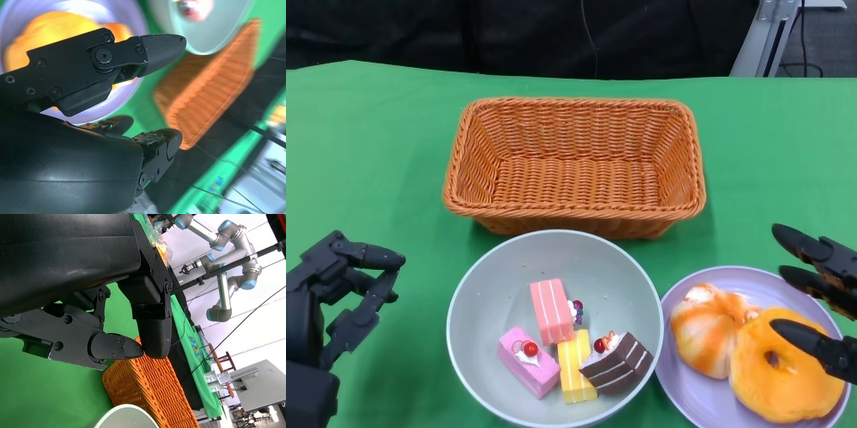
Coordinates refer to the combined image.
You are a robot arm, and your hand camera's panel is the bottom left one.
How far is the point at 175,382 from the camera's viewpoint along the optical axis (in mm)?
456

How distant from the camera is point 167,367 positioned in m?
0.459

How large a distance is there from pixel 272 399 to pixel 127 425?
1190 millimetres

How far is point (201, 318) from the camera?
6.152 ft

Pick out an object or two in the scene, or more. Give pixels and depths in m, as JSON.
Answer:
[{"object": "basket", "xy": [151, 390], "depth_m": 0.295}]

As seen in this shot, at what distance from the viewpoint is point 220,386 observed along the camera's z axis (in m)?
0.952

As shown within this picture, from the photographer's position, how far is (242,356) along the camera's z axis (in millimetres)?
1810

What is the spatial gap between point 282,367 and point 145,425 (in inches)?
81.45

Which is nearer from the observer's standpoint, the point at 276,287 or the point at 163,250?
the point at 163,250

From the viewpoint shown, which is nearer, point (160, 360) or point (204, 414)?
point (160, 360)

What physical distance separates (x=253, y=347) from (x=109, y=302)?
5.836ft

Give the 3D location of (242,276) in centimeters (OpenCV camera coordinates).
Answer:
(82.8, -36.9, 151.8)

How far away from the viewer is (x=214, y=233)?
4.747 ft

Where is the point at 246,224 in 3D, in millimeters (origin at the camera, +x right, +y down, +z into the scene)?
(900, -843, 1574)

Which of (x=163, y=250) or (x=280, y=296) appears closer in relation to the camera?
(x=163, y=250)

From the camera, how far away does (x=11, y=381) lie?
197 millimetres

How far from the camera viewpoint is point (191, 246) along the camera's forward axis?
68.23 inches

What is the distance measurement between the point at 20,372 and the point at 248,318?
194.1 cm
